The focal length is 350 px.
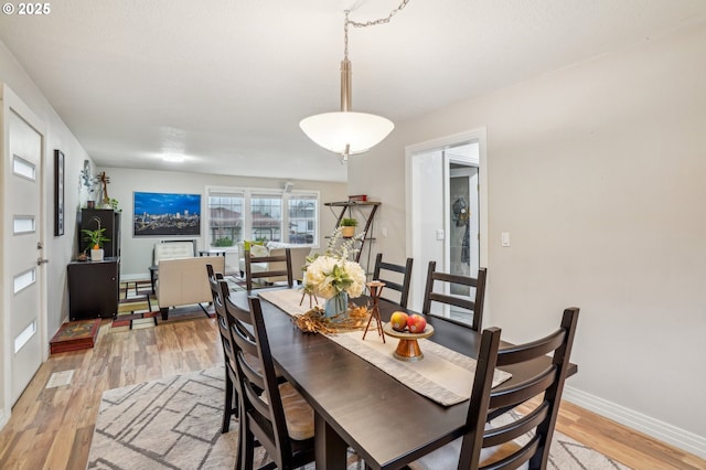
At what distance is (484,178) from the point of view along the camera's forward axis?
304cm

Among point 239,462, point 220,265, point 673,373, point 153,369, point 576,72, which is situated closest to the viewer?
point 239,462

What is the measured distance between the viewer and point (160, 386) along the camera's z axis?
2.63 metres

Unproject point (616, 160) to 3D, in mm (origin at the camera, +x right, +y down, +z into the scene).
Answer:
(1684, -477, 2240)

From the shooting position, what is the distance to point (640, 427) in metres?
2.12

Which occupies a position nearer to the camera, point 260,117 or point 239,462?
point 239,462

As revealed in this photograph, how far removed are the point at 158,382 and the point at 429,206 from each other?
3.10m

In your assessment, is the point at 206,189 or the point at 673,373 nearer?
the point at 673,373

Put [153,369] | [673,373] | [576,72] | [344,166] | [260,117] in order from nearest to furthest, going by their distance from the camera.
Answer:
[673,373], [576,72], [153,369], [260,117], [344,166]

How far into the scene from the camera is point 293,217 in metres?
9.14

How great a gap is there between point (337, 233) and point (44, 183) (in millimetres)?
2723

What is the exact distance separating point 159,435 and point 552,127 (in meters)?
3.28

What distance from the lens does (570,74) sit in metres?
2.45

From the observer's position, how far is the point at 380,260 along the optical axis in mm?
2535

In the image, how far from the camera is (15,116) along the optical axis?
7.81 ft

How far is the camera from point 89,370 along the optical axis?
2.93 meters

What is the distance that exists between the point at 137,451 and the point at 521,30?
3175mm

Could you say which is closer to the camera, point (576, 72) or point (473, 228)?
point (576, 72)

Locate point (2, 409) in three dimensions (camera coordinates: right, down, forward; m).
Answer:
(-2.11, 1.05, 2.11)

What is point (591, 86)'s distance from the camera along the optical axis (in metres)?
2.35

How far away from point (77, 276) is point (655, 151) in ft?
18.3

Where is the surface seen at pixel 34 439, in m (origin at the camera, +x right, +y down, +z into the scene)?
(-1.81, 1.16, 1.99)

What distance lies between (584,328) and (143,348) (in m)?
3.81
